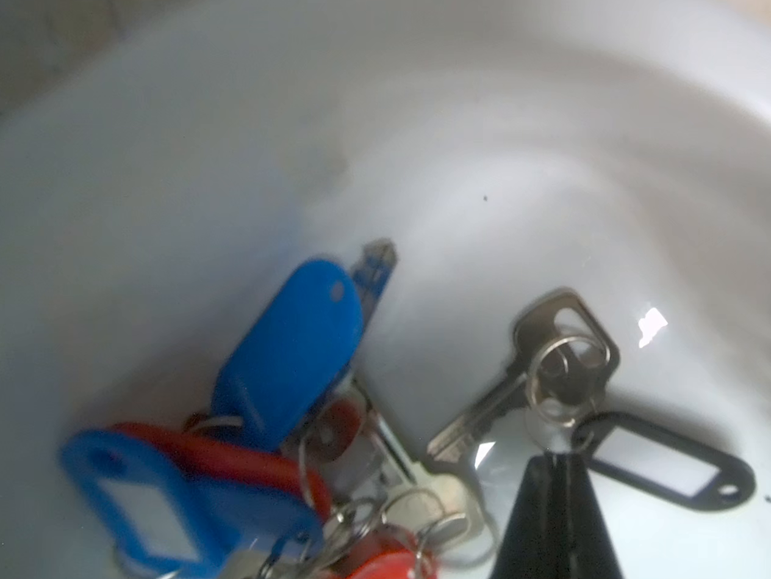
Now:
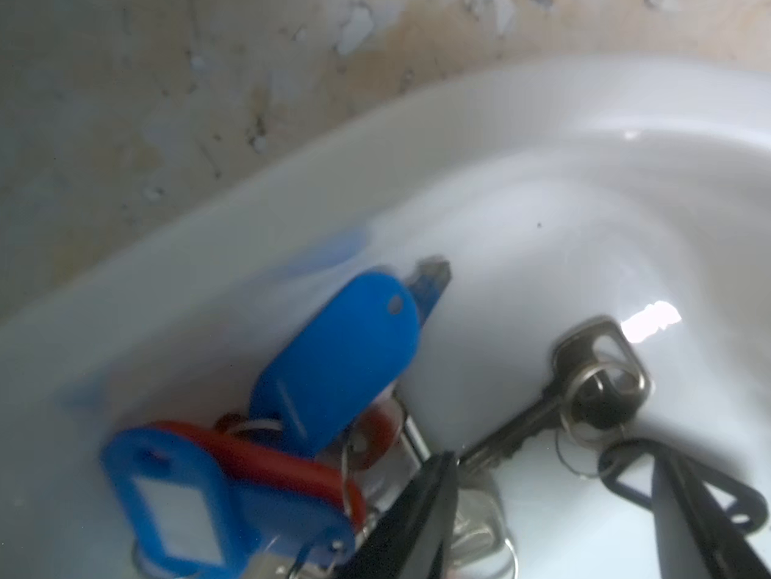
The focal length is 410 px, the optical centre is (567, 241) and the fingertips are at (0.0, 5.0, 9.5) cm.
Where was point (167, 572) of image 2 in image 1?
[151, 570]
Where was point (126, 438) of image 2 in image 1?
[87, 439]
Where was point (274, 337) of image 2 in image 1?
[231, 331]
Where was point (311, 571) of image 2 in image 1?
[285, 561]
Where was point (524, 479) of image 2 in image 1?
[497, 461]
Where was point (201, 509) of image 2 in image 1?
[168, 509]
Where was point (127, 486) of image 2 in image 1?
[93, 488]
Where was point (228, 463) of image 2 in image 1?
[188, 463]
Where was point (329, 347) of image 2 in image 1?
[280, 341]
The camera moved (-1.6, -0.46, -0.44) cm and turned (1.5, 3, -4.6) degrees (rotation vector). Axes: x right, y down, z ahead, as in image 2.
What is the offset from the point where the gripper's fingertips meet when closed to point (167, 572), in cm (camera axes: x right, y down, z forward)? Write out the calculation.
Same point in image 1: (151, 570)
Lens distortion: small
Without the rotation = (151, 570) rotated by (-1.5, -3, 4.6) degrees = (67, 570)
Parallax in x = 67 − 167 = -100 px
Pixels from centre = 67 − 567 = -500 px
Depth = (focal length × move right − pixels from centre × move ahead) ÷ parallax = (410 × (-1.6) − (-500) × (-0.44)) ÷ (-100) = (-656 − 220) ÷ (-100) = -876 ÷ (-100) = 8.8 cm
Right of the camera ≈ -8.6 cm
Down from the camera ≈ 6.7 cm
From the fingertips = (right, down, depth) − fingertips = (-8.6, 6.7, 8.8) − (0.0, 5.0, 9.5) = (-8.6, 1.7, -0.7) cm
Between the fingers? no
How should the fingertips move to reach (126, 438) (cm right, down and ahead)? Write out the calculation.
Same point in image 1: (87, 439)
Lens distortion: small
Without the rotation = (87, 439) rotated by (-1.5, -3, 4.6) degrees = (10, 423)
Parallax in x = 10 − 126 = -116 px
Pixels from centre = 10 − 567 = -557 px
Depth = (focal length × move right − pixels from centre × move ahead) ÷ parallax = (410 × (-1.6) − (-557) × (-0.44)) ÷ (-116) = (-656 − 245.08) ÷ (-116) = -901.08 ÷ (-116) = 7.8 cm
Right of the camera ≈ -8.4 cm
Down from the camera ≈ 3.5 cm
From the fingertips = (right, down, depth) − fingertips = (-8.4, 3.5, 7.8) − (0.0, 5.0, 9.5) = (-8.4, -1.5, -1.7) cm
Between the fingers? no
